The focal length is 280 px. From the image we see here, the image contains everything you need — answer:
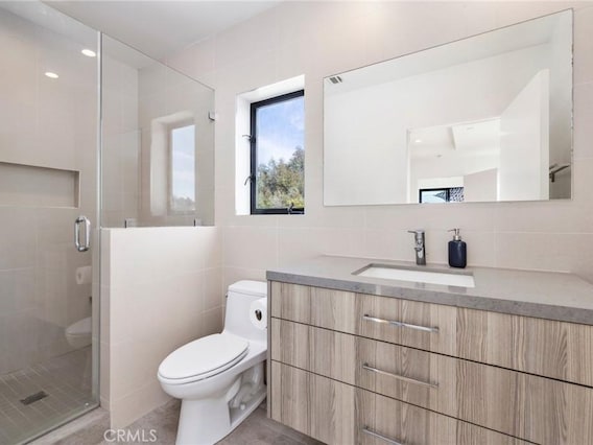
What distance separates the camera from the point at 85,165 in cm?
183

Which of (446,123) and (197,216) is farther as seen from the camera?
(197,216)

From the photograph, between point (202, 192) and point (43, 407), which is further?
point (202, 192)

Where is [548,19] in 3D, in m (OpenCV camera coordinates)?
(1.08, -0.87, 1.19)

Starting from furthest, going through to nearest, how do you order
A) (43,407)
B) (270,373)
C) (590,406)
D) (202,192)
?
(202,192)
(43,407)
(270,373)
(590,406)

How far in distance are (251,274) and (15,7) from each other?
6.90 feet

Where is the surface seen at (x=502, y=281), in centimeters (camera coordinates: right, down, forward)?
(77, 22, 104)

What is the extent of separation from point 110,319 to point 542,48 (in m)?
2.43

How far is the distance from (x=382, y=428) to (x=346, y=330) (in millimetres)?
363

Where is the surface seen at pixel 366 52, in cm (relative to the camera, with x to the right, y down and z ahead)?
(40, -96, 158)

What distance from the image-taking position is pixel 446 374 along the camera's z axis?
35.4 inches

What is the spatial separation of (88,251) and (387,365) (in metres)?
1.73

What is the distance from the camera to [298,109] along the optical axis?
1999 mm

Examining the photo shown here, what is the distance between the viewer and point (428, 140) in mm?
1453

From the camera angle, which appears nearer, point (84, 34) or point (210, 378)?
point (210, 378)

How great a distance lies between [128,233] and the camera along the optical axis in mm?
1586

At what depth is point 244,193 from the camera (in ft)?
7.08

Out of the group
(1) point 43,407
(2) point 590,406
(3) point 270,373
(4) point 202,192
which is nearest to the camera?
(2) point 590,406

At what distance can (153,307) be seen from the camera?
171cm

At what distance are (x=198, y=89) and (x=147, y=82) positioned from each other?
0.34 m

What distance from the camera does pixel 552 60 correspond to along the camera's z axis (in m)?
1.18

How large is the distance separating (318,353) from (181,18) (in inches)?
93.4

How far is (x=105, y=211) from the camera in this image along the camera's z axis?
1.70 meters
